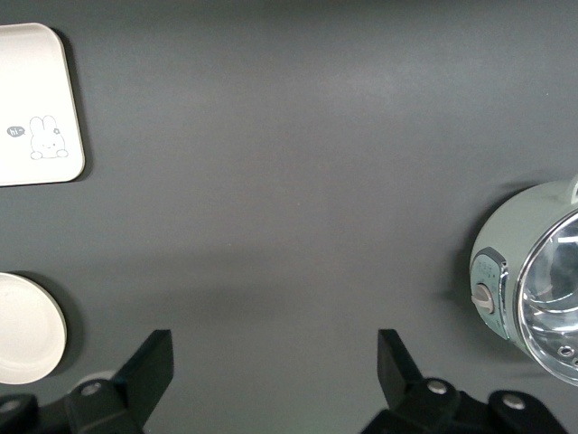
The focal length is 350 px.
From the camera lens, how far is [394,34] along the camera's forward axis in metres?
0.481

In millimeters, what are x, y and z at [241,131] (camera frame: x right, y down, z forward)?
(-73, -128, 516)

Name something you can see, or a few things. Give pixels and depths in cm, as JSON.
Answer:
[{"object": "tray", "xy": [32, 105], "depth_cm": 51.7}]

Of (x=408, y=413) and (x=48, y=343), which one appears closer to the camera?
(x=408, y=413)

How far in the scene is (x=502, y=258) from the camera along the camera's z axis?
1.412 feet

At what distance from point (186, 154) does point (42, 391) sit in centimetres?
50.3

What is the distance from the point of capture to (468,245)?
535 mm

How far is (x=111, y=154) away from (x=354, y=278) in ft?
1.382

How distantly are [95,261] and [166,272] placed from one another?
0.119m

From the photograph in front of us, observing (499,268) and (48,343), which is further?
(48,343)

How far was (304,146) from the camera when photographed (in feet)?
1.695

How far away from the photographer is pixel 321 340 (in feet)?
1.891

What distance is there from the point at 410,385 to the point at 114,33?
1.897 feet

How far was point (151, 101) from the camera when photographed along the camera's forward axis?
51.2 centimetres

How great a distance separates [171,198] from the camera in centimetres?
54.0

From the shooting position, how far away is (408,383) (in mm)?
112

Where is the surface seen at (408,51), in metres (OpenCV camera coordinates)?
(0.164, -0.234, 0.485)

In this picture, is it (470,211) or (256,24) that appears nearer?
(256,24)
